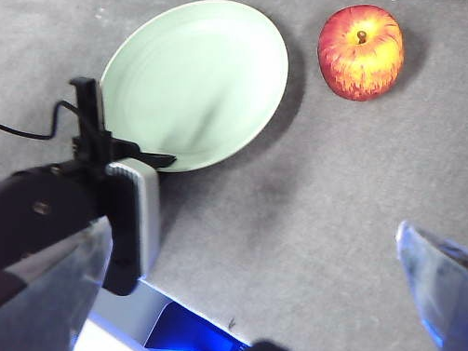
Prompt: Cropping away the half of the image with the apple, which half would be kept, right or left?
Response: left

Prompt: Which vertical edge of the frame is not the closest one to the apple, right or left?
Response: left

